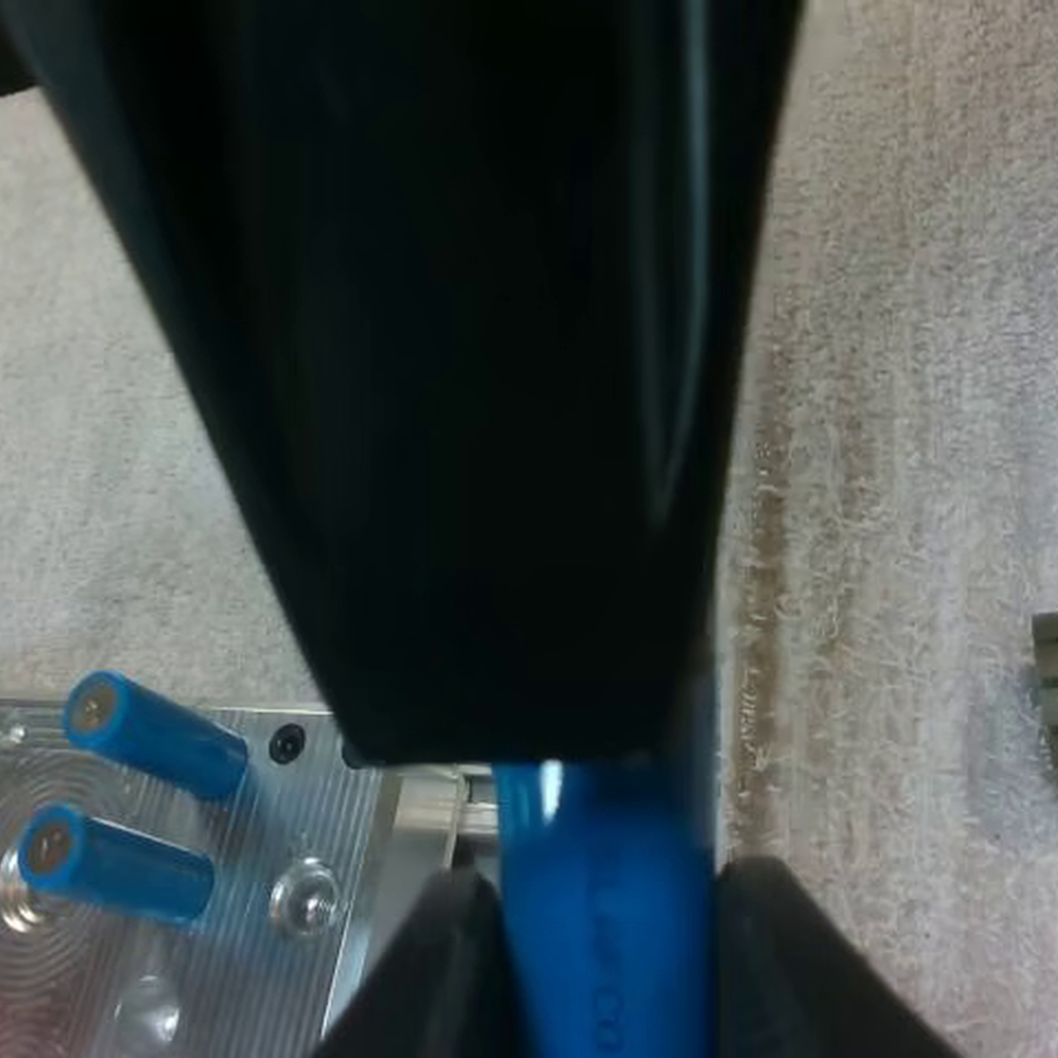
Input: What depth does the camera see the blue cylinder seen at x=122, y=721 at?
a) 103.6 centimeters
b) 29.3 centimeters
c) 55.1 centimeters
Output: b
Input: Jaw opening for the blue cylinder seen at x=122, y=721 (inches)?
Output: 0.7 inches.
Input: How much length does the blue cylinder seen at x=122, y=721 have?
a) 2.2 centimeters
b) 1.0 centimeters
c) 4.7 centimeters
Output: c
